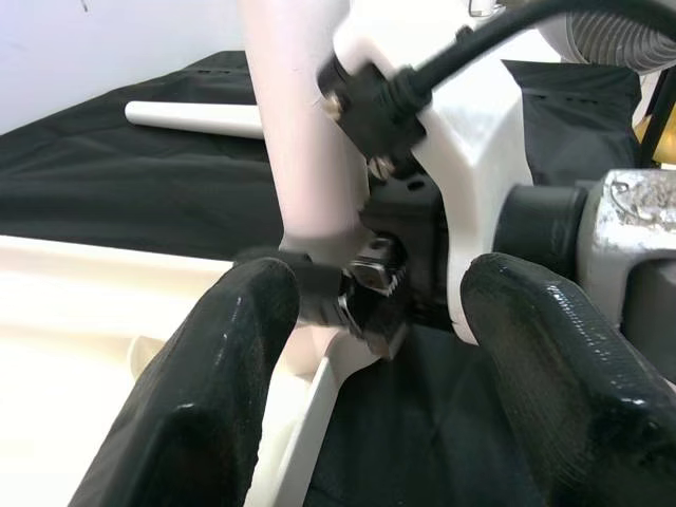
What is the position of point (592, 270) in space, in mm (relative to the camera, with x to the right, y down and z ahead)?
(58, 5, 97)

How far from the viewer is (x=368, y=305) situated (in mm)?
124

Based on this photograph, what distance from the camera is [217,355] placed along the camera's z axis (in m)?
0.062

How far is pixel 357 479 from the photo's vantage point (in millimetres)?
141

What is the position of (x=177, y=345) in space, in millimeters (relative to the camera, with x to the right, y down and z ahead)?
(-25, 15, 64)

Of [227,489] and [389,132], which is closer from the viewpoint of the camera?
[227,489]

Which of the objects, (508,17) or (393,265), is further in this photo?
(393,265)

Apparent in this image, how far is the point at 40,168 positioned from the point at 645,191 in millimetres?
430

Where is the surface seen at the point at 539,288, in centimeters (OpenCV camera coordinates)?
(3.4, 0.7, 7.2)

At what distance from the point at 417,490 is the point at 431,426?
0.92 inches

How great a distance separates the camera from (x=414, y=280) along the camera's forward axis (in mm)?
130

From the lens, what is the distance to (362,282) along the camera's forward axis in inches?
4.79

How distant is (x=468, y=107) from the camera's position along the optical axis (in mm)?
102

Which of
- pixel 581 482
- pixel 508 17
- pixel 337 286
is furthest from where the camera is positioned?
pixel 337 286

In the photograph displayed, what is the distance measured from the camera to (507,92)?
11.5cm

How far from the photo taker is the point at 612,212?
0.322 ft

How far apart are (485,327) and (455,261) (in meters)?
0.027

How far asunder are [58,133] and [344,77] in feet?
1.458

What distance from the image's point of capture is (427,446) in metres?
0.148

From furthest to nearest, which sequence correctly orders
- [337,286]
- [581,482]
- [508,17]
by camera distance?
[337,286]
[508,17]
[581,482]

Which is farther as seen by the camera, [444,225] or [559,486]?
[444,225]

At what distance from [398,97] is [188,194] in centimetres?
24.6
